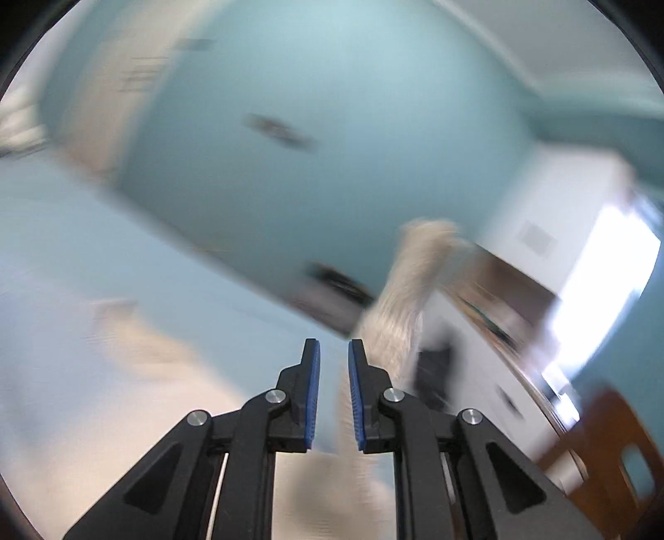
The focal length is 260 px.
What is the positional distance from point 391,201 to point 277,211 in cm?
68.3

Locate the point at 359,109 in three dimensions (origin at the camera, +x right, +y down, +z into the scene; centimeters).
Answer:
(15.3, -100.7, 122.9)

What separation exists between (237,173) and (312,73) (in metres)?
0.757

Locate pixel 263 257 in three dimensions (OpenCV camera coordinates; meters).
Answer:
(-0.431, -0.157, 1.530)

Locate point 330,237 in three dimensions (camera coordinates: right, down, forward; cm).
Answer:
(-1.6, -27.6, 152.3)

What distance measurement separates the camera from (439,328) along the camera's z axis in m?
1.539

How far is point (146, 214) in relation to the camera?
4.358 feet

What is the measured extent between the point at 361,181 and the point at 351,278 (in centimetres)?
61.3

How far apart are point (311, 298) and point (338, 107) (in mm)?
1211

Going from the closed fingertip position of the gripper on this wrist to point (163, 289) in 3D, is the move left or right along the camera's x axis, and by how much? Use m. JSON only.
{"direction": "left", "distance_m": 0.422}

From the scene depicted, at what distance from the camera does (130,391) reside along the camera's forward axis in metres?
0.299

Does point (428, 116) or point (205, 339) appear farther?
point (428, 116)

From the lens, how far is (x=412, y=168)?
139.3cm

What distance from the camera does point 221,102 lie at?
44.16 inches

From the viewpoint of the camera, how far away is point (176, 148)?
1.199m

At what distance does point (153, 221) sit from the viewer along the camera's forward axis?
135.4cm

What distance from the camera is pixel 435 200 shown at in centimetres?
148.2

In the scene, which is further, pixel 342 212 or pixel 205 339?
pixel 342 212

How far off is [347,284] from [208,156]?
119.6cm

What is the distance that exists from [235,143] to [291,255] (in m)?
0.767

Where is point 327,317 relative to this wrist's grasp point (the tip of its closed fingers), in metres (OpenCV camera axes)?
(-0.039, 0.197, 1.599)

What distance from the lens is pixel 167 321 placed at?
1.552ft

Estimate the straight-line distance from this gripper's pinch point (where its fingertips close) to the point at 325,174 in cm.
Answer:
141.0

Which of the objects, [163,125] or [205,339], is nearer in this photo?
[205,339]

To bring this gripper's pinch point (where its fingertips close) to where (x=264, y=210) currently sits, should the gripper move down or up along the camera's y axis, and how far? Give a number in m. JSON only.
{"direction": "up", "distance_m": 0.462}
